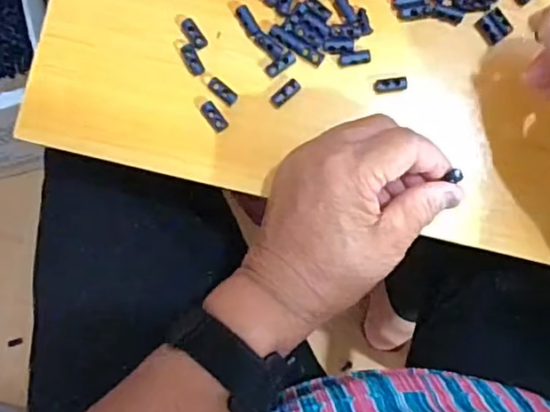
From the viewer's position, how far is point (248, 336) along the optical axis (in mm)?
295

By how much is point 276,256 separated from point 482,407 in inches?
5.17

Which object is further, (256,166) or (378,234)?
(256,166)

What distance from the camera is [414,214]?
1.067 ft

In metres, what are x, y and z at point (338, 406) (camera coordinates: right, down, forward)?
(0.033, 0.105, 0.318)

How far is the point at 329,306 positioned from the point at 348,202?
0.05 metres

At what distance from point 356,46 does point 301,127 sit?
59 mm

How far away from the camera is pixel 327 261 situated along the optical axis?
0.994 ft

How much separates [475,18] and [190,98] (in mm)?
180

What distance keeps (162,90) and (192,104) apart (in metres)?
0.02

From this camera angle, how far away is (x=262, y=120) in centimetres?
36.9

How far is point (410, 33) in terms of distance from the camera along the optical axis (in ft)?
1.21

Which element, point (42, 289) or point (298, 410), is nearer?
point (298, 410)

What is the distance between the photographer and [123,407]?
0.951 ft

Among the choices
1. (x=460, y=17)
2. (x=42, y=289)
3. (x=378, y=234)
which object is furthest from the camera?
(x=42, y=289)

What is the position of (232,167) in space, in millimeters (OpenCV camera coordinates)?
(-26, -23, 369)

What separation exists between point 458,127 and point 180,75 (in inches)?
6.79

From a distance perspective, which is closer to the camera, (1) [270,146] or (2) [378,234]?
(2) [378,234]

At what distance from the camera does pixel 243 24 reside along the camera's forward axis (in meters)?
0.37

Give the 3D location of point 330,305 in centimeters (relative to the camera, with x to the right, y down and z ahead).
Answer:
(2.9, 5.1, 31.0)

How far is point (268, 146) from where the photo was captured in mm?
370

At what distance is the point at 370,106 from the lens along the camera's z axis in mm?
369

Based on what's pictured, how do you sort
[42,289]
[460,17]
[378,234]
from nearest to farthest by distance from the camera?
[378,234], [460,17], [42,289]
